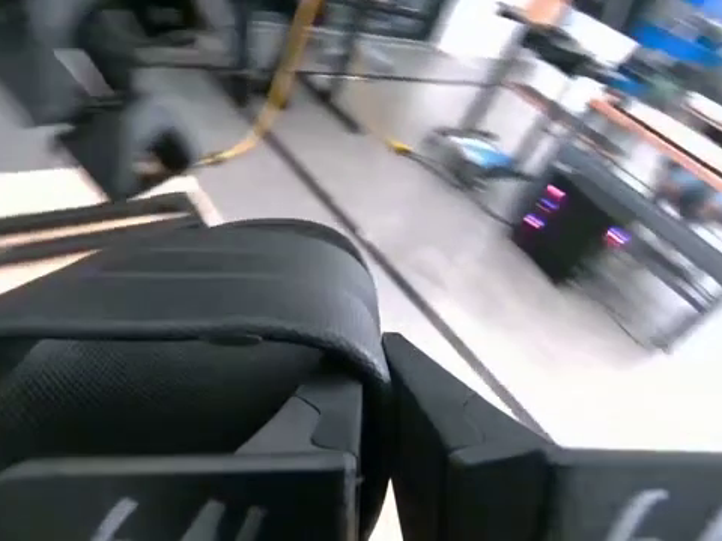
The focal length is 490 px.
The point at x=71, y=41 sits 0.23 m from the camera.
Between the point at x=658, y=335 and the point at x=66, y=480, the nearer to the camera turns out to be the point at x=66, y=480.
The additional distance from the camera to the point at x=709, y=359, beyond the point at x=321, y=205, is 0.38 m.
The z-distance from the camera to the point at x=482, y=245 is 2.86 m.
The point at x=658, y=335 and the point at x=482, y=245 are 1.08 m apart.
